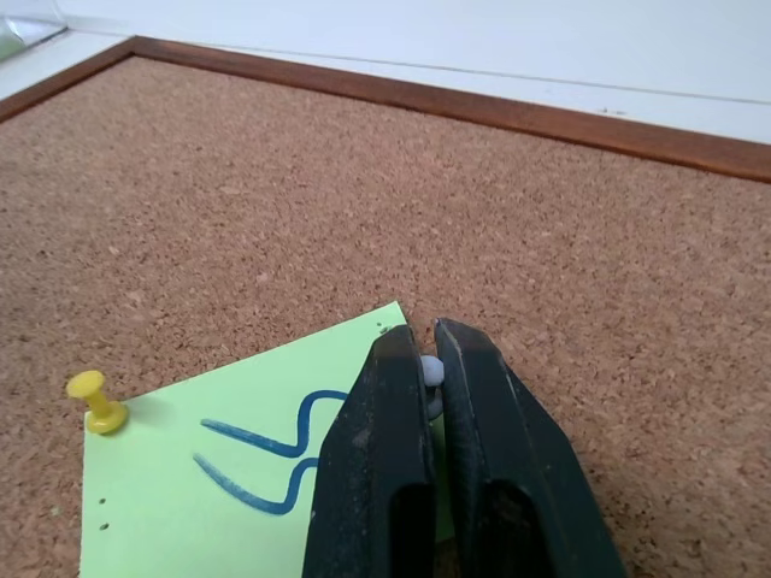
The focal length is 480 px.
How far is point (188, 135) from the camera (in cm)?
19.0
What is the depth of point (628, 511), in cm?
8.4
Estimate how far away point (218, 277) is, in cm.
13.3
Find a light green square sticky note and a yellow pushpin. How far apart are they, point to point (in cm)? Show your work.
Light green square sticky note: pixel (159, 518), depth ≈ 9.0 cm
Yellow pushpin: pixel (105, 416), depth ≈ 10.1 cm
Gap across the image ≈ 2.4 cm
Depth gap = 10.1 - 9.0 = 1.1 cm
Total distance = √(gap across the image² + depth gap²) = √(2.4² + 1.1²) = 2.6 cm
